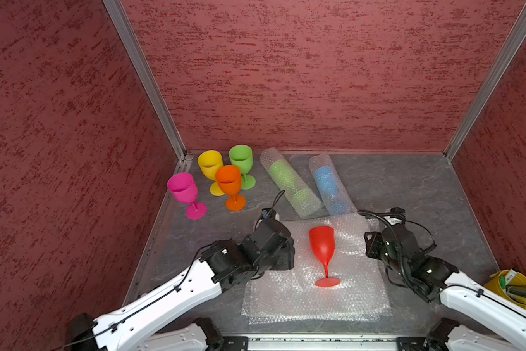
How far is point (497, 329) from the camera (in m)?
0.490
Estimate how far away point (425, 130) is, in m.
1.171
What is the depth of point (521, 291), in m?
0.767
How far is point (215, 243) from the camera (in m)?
0.541
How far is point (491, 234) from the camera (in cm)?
101.0
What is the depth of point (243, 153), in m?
1.026
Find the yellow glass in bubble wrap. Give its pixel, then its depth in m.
(209, 161), 1.014 m
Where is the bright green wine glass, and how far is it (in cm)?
(241, 155), 103.9 cm
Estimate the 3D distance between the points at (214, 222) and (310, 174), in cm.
41.0
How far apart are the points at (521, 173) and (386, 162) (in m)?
0.473
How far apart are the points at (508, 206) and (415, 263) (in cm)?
52.9
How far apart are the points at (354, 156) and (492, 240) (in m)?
0.600
